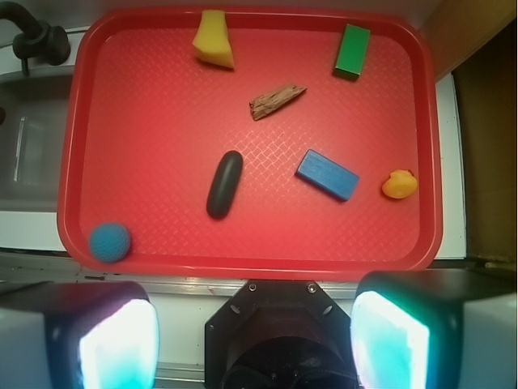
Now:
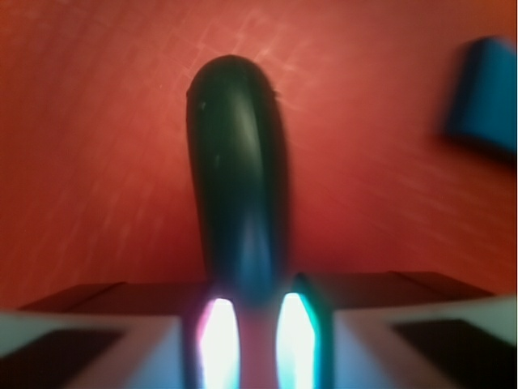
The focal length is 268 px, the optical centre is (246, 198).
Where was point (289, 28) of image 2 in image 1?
[258, 129]
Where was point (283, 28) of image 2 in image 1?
[256, 128]
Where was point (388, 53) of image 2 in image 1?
[287, 143]
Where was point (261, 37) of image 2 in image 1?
[249, 129]
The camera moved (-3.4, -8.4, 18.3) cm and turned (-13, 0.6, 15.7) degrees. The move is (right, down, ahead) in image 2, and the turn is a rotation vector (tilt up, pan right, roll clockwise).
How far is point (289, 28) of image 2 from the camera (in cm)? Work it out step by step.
Same point in image 1: (258, 129)
Lens distortion: too large to triangulate
Depth ≈ 8.7 cm
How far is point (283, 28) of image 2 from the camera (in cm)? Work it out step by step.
Same point in image 1: (256, 128)
Lens distortion: too large to triangulate
Depth ≈ 8.7 cm
